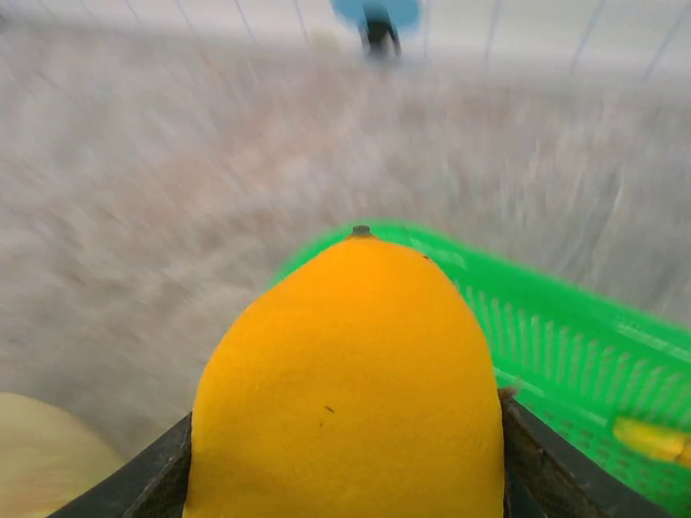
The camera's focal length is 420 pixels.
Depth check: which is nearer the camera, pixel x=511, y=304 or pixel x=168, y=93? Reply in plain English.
Pixel x=511, y=304 sits closer.
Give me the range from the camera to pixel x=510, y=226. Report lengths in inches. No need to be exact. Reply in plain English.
13 in, roughly.
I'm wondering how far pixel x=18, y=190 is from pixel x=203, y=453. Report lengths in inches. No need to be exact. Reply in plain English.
Approximately 19 in.
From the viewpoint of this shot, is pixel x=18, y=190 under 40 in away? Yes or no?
Yes.
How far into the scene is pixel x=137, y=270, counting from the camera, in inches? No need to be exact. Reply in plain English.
About 14 in.
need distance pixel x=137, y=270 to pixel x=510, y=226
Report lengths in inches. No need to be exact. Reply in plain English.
Looks like 12 in.
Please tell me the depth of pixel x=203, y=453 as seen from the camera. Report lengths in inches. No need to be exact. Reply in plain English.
Around 3 in.
